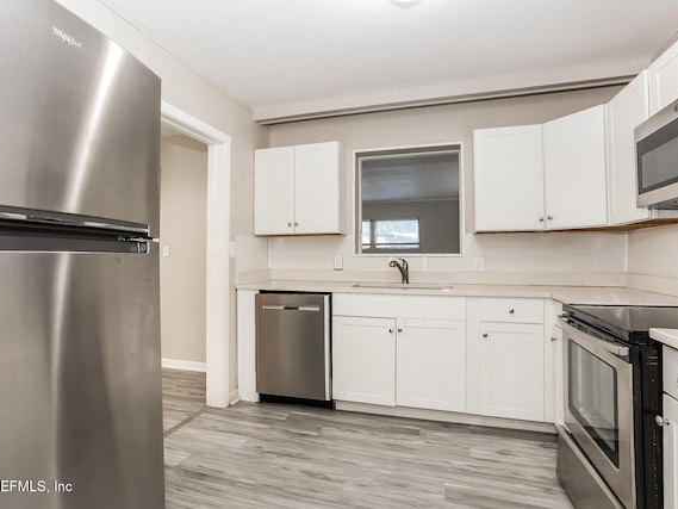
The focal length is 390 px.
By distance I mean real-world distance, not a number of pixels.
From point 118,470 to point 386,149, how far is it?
3.00 meters

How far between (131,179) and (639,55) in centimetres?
318

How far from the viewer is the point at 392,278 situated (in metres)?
3.38

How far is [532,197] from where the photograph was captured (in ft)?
9.27

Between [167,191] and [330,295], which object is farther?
[167,191]

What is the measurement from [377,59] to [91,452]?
2.61m

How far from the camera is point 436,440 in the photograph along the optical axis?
2.44m

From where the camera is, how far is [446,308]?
2.67 metres

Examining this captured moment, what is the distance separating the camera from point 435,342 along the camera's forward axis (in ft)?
8.81

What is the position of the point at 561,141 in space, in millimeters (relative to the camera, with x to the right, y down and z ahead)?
(1504, -767, 2683)

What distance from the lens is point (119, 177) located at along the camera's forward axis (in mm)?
1094

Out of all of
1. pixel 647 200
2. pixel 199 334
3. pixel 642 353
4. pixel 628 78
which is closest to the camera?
pixel 642 353

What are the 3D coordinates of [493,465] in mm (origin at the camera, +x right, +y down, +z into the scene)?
(845, 1155, 2157)

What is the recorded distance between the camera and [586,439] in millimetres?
1710

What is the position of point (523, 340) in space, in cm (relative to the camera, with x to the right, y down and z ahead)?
(119, 55, 255)

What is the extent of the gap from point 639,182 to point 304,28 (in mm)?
1952

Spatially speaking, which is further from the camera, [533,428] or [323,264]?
[323,264]

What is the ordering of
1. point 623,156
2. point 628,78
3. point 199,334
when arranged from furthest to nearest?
point 199,334
point 628,78
point 623,156

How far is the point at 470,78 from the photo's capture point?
2.92 meters

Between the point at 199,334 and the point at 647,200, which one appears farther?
the point at 199,334

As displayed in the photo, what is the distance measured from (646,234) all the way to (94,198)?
10.3 ft

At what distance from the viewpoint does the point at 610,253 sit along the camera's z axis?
116 inches

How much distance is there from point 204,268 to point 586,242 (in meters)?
3.34
